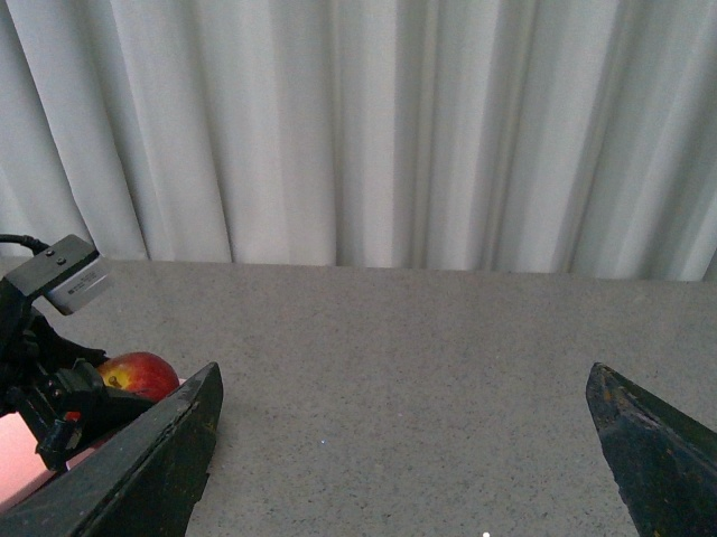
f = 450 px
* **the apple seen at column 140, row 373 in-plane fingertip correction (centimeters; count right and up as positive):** (-18.4, -17.8)
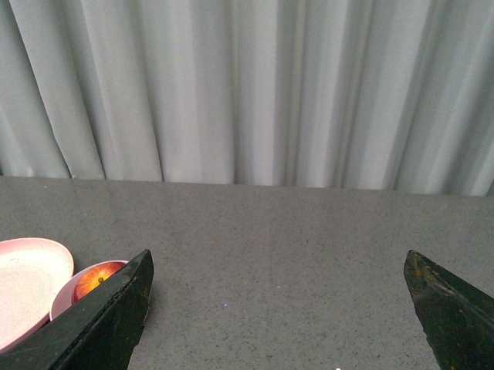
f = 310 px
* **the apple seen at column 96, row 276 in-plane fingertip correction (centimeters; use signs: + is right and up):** (-20.1, -22.2)
